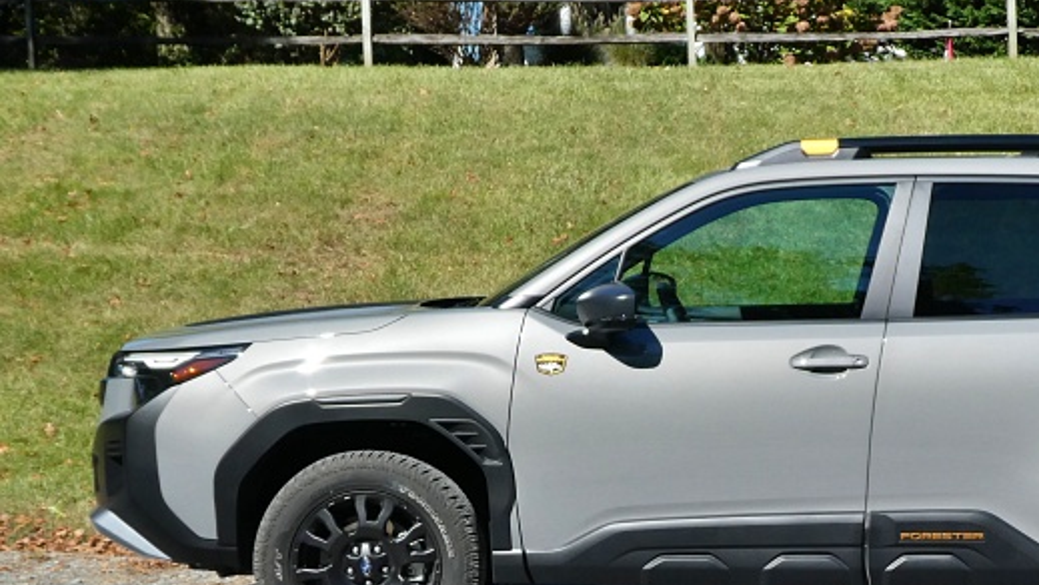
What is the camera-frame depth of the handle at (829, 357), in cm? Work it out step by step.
Opposite edges: (790, 360), (869, 360)
True span parallel to the image plane ≈ 24.6 cm
Span in pixels = 869 - 790 = 79 px
Focal length ≈ 2170 px
Distance = focal length * true span / span in pixels = 2170 * 24.6 / 79 = 675.7 cm
